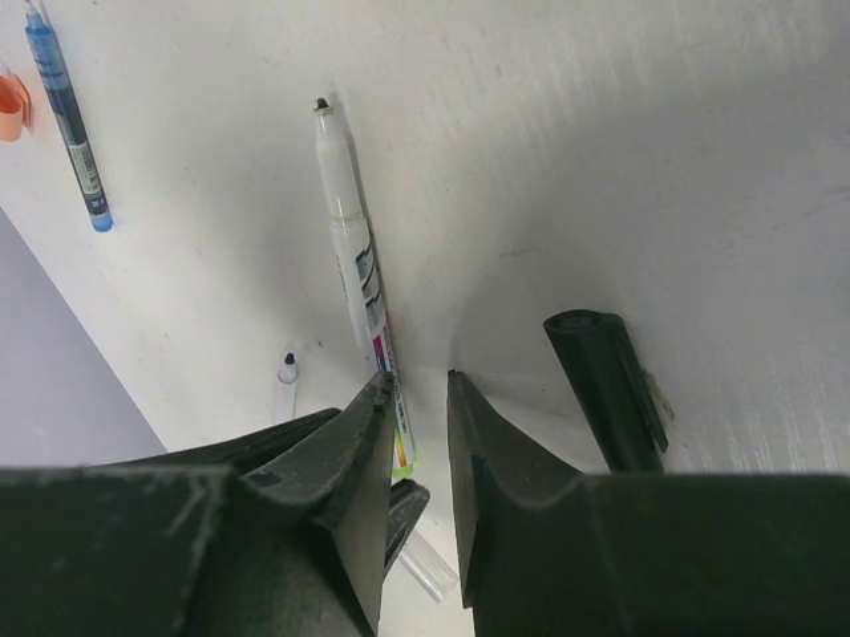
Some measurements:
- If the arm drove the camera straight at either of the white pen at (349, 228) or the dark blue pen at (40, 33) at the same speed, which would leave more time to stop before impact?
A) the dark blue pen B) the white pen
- A
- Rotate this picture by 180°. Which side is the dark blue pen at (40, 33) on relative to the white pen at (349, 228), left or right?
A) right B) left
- A
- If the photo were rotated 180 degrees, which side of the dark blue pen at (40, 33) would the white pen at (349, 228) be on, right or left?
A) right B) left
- B
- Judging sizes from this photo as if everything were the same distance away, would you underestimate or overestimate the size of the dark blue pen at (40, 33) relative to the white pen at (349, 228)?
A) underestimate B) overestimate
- A
